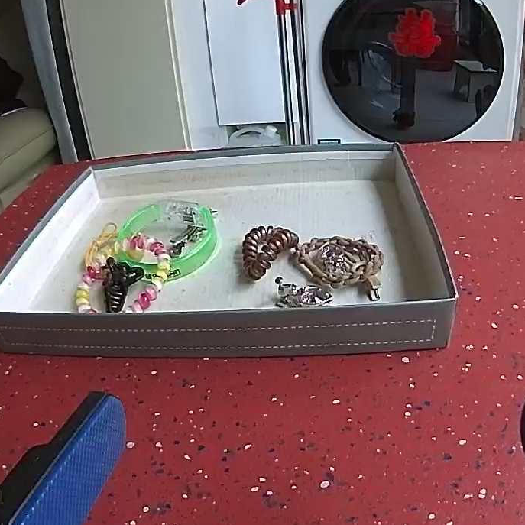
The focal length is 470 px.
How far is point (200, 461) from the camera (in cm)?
20.2
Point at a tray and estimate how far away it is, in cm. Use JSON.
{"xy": [353, 190], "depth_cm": 39.7}
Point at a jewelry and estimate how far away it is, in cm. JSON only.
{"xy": [264, 245], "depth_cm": 31.5}
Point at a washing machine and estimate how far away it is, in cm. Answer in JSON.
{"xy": [416, 7], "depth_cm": 106.5}
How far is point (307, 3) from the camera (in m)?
1.066
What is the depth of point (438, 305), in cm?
23.2
